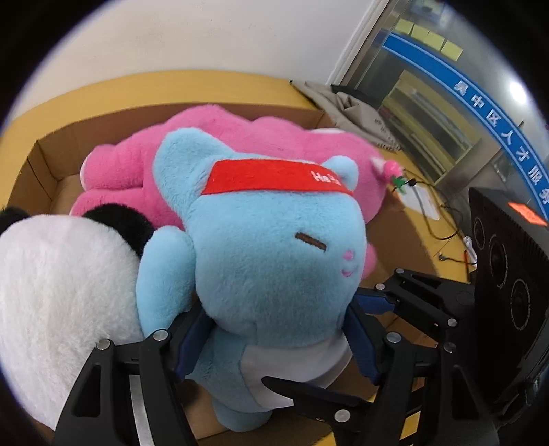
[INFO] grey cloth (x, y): column 347, row 106
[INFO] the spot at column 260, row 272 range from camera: 82 millimetres
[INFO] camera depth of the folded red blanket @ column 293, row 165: not in this picture
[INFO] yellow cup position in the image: yellow cup not found
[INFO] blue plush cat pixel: column 270, row 274
